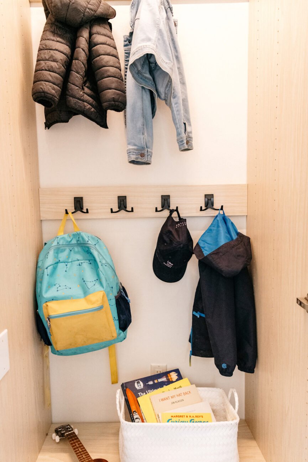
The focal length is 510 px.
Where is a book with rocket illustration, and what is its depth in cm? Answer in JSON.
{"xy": [145, 389], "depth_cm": 179.9}
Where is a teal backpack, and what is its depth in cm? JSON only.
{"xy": [80, 297], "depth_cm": 170.1}
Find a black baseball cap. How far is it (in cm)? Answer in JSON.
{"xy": [172, 249], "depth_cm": 175.6}
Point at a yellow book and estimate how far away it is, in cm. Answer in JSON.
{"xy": [147, 401], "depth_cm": 174.3}
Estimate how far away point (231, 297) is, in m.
1.763
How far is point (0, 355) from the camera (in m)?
1.422
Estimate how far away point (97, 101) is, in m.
1.679
